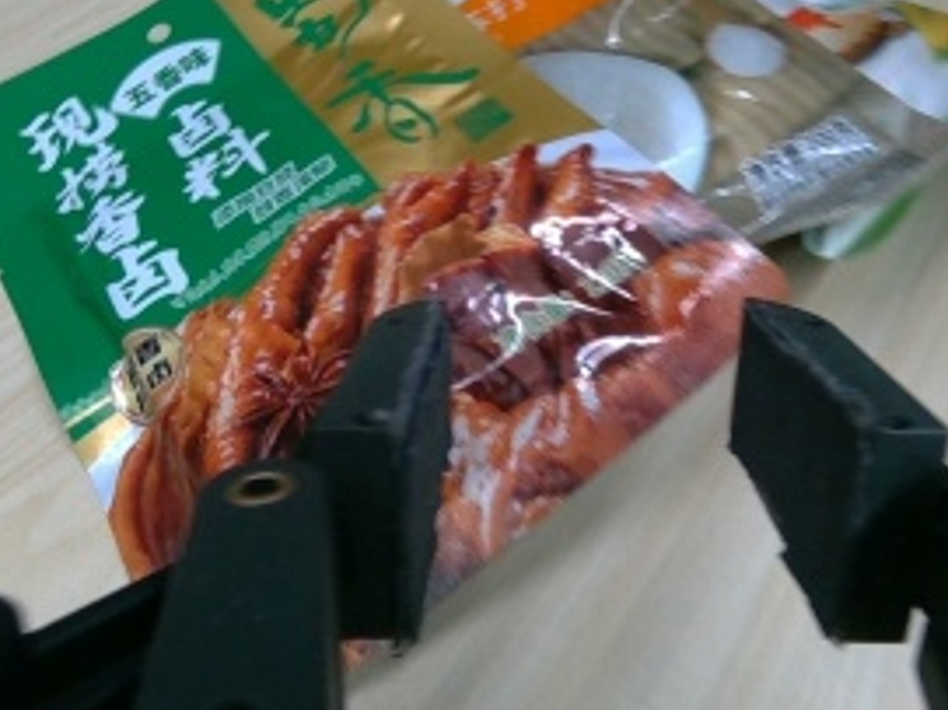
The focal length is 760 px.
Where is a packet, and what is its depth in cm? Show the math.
Pixel: (288, 162)
Endpoints: (68, 426), (586, 120)
Size in the image = √((586 - 68)² + (426 - 120)²) = 602 px
Physical size ≈ 15.9 cm
Distance = focal length × physical size / size in the image = 760 × 15.9 / 602 = 20.1 cm
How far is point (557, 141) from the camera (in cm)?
21.0
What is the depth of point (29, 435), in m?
0.20
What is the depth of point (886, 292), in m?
0.23
